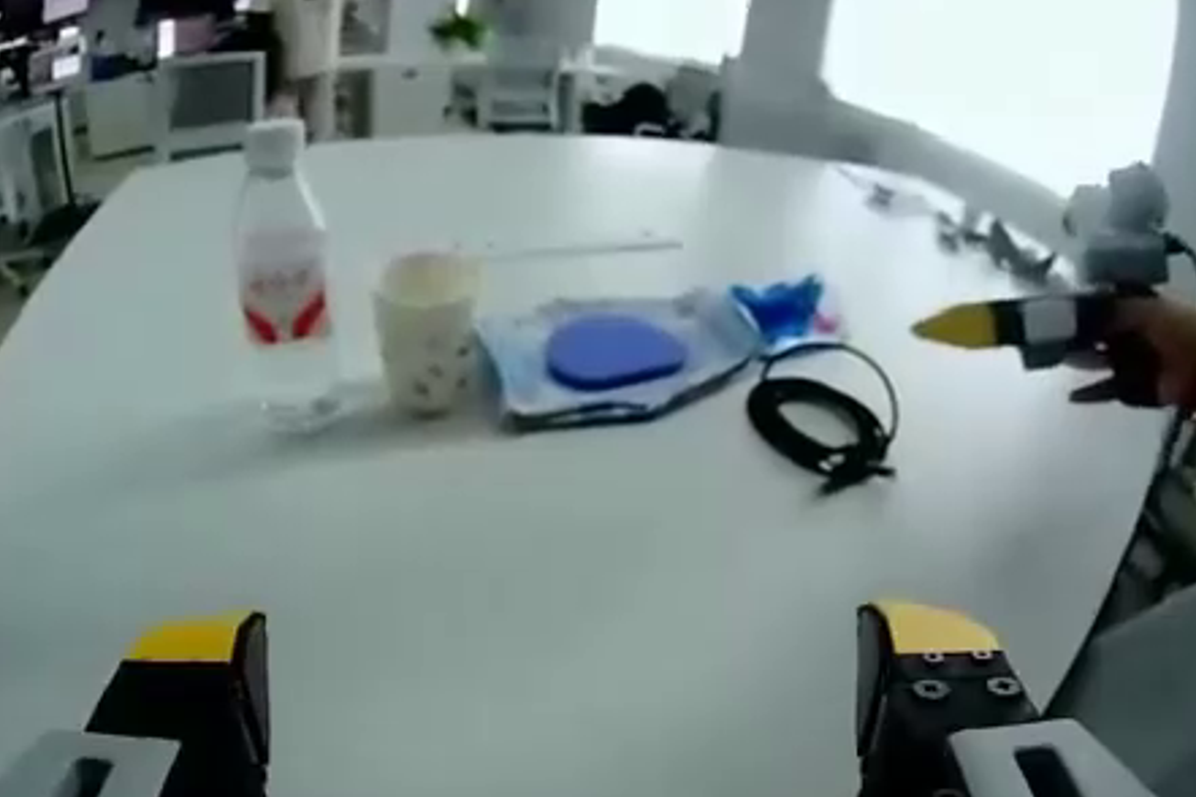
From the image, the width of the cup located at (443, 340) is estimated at 54 mm.
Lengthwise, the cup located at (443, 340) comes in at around 101 mm.
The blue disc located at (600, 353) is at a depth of 408 mm.
